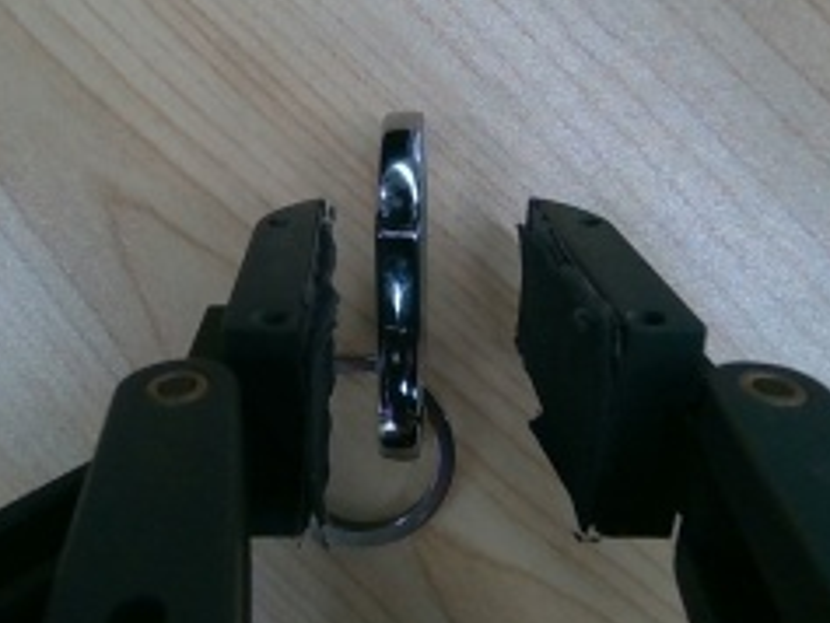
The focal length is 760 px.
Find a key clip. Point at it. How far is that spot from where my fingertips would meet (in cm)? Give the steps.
Where the fingertips would meet: pixel (423, 264), depth ≈ 11.2 cm
Key clip: pixel (400, 274), depth ≈ 9.7 cm
Ahead = object depth − fingertip depth = 9.7 − 11.2 = -1.5 cm
Right of the fingertips ≈ -0.4 cm
Down from the fingertips ≈ 0.0 cm
Distance = √(ahead² + right² + down²) = √((-1.5)² + (-0.4)² + 0.0²) = 1.6 cm
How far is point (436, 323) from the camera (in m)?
0.119
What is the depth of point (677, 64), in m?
0.119
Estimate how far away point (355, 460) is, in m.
0.118
